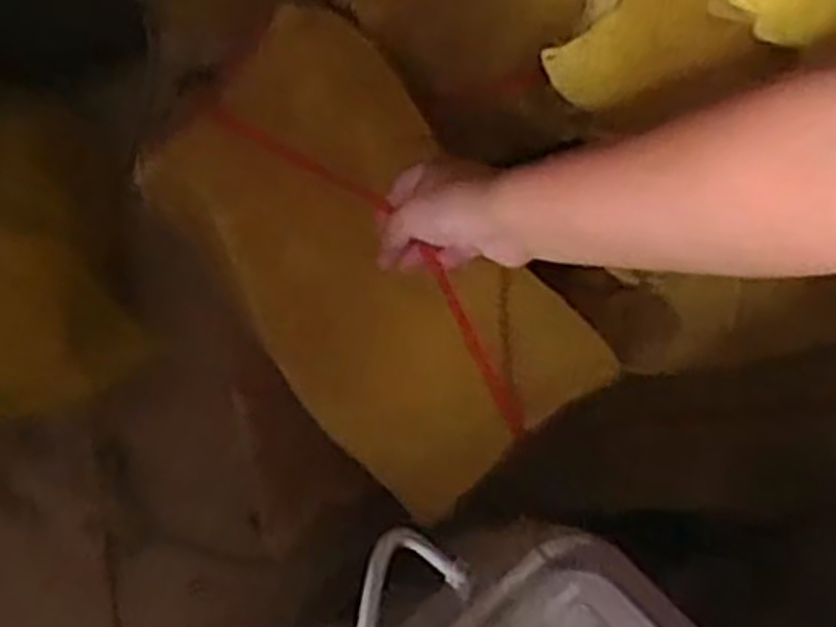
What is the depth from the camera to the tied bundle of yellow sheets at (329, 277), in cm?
75.8
